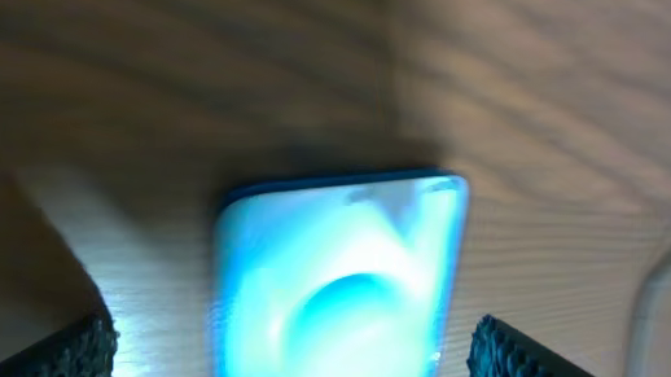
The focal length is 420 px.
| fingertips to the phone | 1 in |
